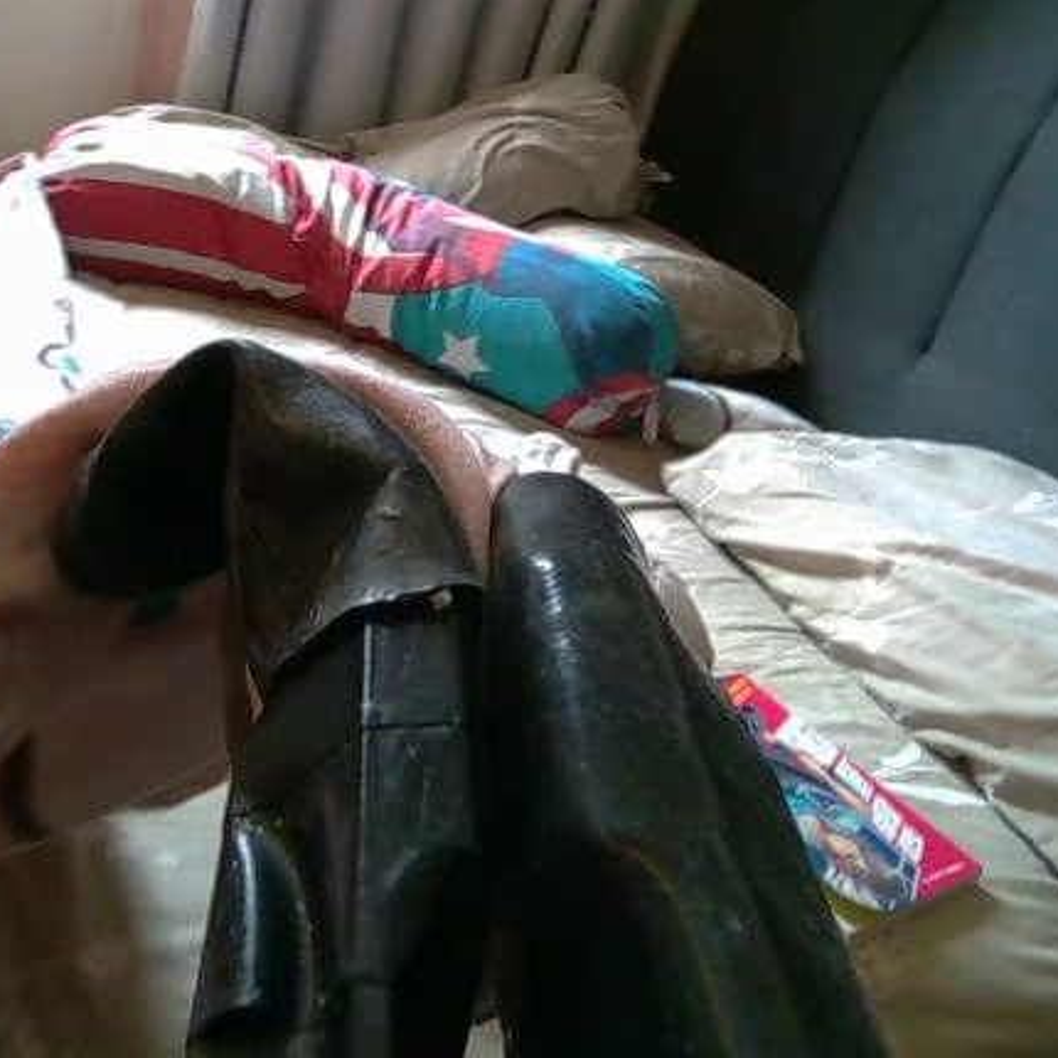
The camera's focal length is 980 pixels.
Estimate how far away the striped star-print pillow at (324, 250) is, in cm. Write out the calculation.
Physical size: about 83.9 cm
Opposite edges: (41, 159), (675, 364)
Size in pixels = sqrt((675 - 41)^2 + (364 - 159)^2) = 666 px
Depth = focal length * physical size / size in pixels = 980 * 83.9 / 666 = 123.5 cm
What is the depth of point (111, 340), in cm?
111.4
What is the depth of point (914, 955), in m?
0.60
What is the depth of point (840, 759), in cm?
73.5
